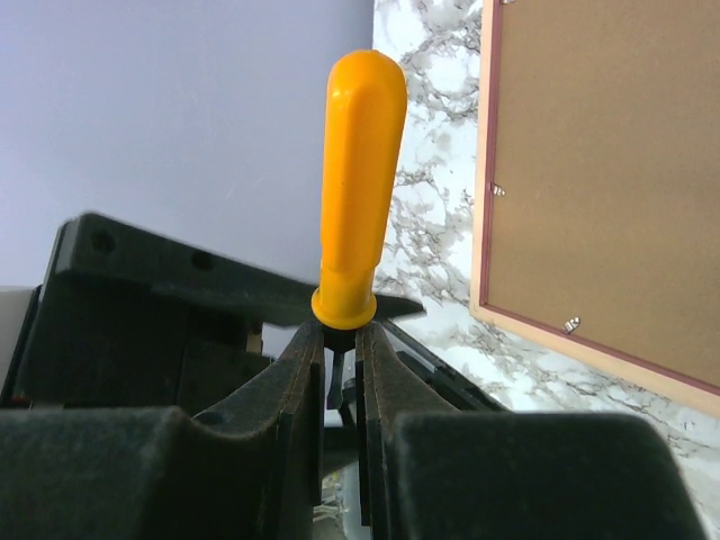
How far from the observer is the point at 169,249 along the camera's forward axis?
0.159 metres

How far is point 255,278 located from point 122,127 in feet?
1.858

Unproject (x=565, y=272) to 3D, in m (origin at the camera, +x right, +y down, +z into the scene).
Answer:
(0.174, 0.000, 0.378)

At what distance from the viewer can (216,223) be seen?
0.691 meters

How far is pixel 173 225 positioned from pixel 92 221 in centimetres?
55.4

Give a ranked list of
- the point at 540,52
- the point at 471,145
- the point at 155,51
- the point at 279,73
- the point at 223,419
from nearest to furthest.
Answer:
the point at 223,419
the point at 540,52
the point at 471,145
the point at 155,51
the point at 279,73

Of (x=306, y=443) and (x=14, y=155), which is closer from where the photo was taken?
(x=306, y=443)

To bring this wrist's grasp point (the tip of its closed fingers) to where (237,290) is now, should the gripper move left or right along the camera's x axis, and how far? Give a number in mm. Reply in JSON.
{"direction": "left", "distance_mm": 39}

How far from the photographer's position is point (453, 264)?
53.3 centimetres

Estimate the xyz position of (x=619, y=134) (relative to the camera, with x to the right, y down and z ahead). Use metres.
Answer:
(0.189, -0.102, 0.322)

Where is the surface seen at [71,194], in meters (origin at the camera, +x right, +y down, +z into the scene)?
(-0.400, -0.107, 0.599)

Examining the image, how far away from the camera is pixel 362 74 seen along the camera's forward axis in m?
0.083

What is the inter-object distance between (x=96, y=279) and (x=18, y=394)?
1.61 inches

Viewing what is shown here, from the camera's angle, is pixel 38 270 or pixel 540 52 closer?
pixel 540 52

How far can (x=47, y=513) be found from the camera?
0.029 meters

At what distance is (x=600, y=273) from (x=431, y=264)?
24.9 cm

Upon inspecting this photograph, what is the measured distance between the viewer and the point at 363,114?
0.086 metres

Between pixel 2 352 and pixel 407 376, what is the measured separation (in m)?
0.140

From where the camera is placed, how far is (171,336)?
17.0 cm

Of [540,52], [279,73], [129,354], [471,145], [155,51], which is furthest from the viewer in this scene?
[279,73]

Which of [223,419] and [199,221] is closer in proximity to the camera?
[223,419]

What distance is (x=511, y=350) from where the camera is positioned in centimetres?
46.0

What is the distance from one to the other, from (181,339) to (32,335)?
4.8 cm

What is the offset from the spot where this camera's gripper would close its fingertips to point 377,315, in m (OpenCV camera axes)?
(0.011, -0.004, 0.015)

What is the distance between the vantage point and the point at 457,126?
1.645 ft

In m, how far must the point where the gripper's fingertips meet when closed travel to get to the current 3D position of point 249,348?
0.074

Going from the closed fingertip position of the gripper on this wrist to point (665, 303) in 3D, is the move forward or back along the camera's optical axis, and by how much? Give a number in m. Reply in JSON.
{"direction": "forward", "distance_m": 0.155}
